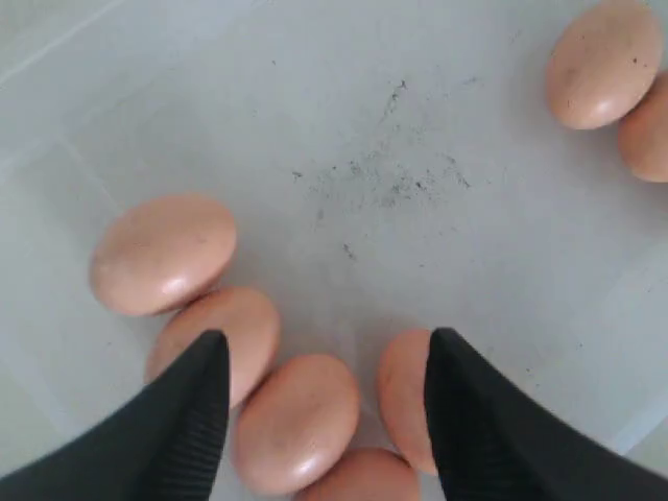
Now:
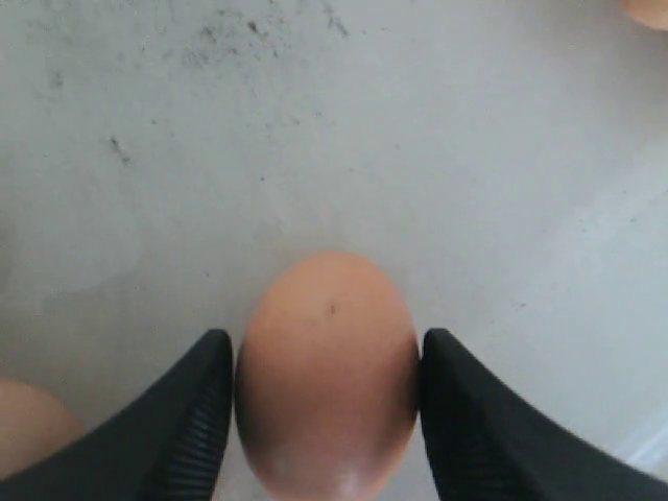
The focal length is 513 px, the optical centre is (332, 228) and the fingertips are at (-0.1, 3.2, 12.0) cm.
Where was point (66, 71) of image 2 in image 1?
[325, 211]
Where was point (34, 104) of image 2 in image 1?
[309, 228]
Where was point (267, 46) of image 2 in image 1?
[426, 194]
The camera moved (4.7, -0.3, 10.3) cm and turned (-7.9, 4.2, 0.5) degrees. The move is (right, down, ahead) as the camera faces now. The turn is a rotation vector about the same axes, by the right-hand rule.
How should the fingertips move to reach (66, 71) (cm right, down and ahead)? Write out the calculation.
In image 1: (325, 211)
Lens distortion: small
With the camera's turn undone = (325, 211) rotated by (7.9, -4.2, -0.5) degrees = (286, 139)
Parallax in x = 286 - 66 = 220 px
Pixels from centre = 286 - 332 = -46 px
Depth = (focal length * move right - pixels from centre * move ahead) / parallax = (513 * 4.7 - (-46) * 10.3) / 220 = (2411.1 - (-473.8)) / 220 = 2884.9 / 220 = 13.1 cm
Right of the camera = (x - centre x) * depth / focal length = (66 - 332) * 13.1 / 513 = -6.8 cm
Down from the camera = (y - centre y) * depth / focal length = (71 - 228) * 13.1 / 513 = -4.0 cm
From the fingertips = (right, down, depth) - fingertips = (-6.8, -4.0, 13.1) - (-0.1, 3.2, 12.0) = (-6.7, -7.2, 1.1) cm
Between the fingers? no
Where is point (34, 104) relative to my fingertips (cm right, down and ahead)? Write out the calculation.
In image 1: (309, 228)
Lens distortion: small
With the camera's turn undone = (309, 228) rotated by (7.9, -4.2, -0.5) degrees = (270, 157)
Parallax in x = 270 - 34 = 236 px
Pixels from centre = 270 - 332 = -62 px
Depth = (focal length * move right - pixels from centre * move ahead) / parallax = (513 * 4.7 - (-62) * 10.3) / 236 = (2411.1 - (-638.6)) / 236 = 3049.7 / 236 = 12.9 cm
Right of the camera = (x - centre x) * depth / focal length = (34 - 332) * 12.9 / 513 = -7.5 cm
Down from the camera = (y - centre y) * depth / focal length = (104 - 228) * 12.9 / 513 = -3.1 cm
From the fingertips = (right, down, depth) - fingertips = (-7.5, -3.1, 12.9) - (-0.1, 3.2, 12.0) = (-7.4, -6.3, 0.9) cm
Between the fingers? no
